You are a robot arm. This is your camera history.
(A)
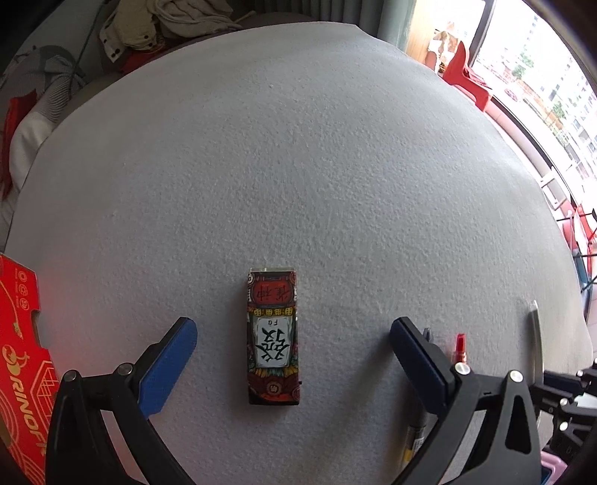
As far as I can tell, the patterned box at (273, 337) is 0.10m from the camera.
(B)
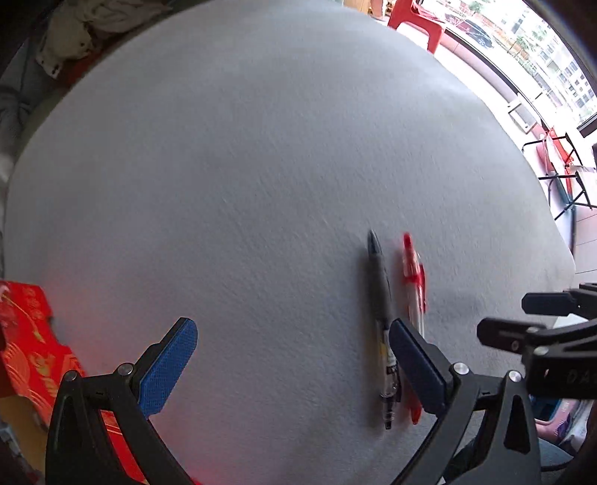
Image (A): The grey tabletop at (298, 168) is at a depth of 0.15m.
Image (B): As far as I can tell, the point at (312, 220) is 0.17m from the camera.
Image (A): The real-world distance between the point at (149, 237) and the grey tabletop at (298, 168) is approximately 0.12m.
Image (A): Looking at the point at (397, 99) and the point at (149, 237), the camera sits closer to the point at (149, 237).
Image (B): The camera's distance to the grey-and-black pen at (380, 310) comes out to 0.15m.
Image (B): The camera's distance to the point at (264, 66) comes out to 0.20m.
